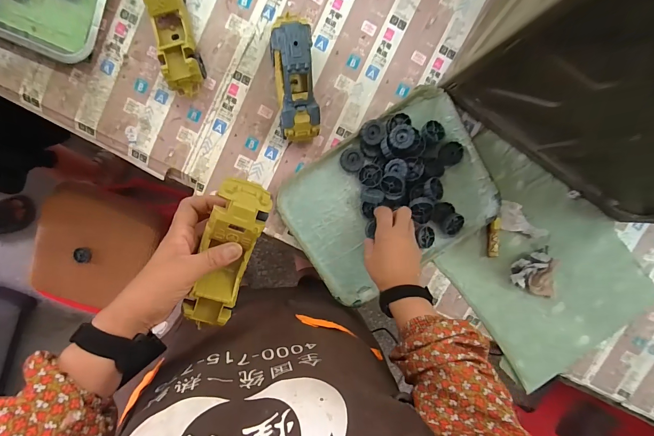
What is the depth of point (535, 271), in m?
0.582
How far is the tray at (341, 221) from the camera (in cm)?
54.7
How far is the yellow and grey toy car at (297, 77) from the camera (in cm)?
49.4
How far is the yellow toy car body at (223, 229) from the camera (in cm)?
34.7
